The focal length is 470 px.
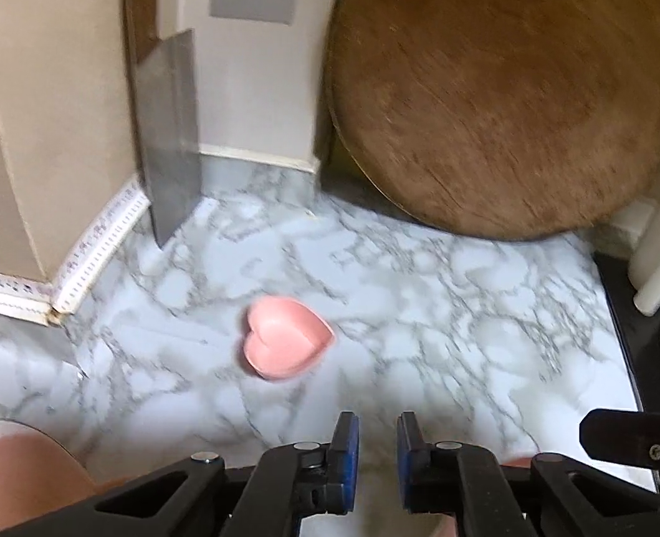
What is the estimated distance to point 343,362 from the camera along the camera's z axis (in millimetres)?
362

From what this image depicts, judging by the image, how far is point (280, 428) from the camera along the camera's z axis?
313 millimetres

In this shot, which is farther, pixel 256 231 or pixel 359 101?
pixel 256 231

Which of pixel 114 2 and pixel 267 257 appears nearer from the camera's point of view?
pixel 114 2

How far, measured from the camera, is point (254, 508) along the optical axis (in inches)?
2.84

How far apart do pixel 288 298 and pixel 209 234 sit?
0.133 metres

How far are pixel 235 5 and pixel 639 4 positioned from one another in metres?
0.357

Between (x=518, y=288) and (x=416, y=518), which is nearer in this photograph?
(x=416, y=518)

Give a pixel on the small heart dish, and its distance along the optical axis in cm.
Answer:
(283, 339), 36.9 cm

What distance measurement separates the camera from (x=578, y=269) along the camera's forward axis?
0.498 metres

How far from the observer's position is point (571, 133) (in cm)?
39.9

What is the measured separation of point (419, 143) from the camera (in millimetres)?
428

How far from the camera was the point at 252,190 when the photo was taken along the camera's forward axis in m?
0.491

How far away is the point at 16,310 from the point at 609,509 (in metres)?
0.362

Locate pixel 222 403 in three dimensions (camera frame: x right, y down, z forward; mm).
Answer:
(-79, 96, 322)

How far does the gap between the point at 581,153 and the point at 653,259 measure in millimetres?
144

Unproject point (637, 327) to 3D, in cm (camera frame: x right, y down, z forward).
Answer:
(33.5, 5.9, 42.8)

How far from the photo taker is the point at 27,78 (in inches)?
8.50
